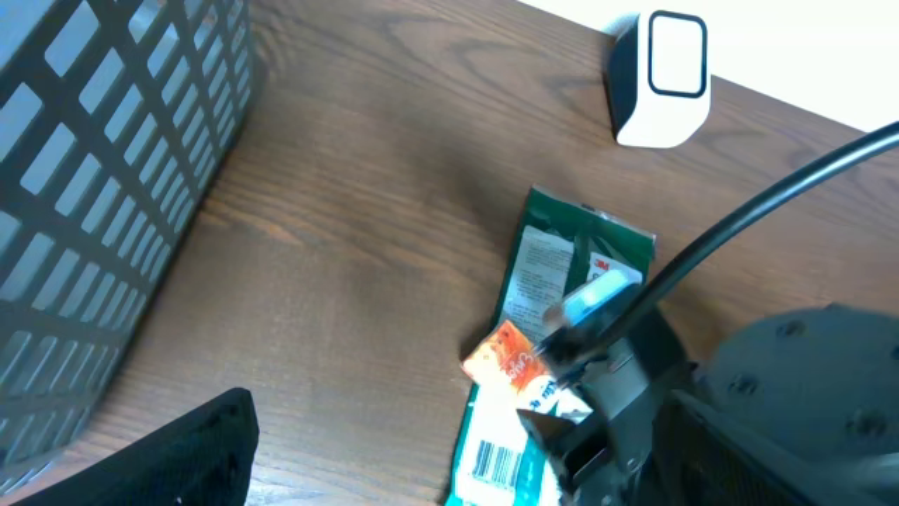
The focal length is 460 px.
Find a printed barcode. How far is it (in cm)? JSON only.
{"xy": [497, 463], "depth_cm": 36.5}
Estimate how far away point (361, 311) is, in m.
0.39
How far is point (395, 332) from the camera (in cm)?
38.8
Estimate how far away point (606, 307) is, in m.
0.21
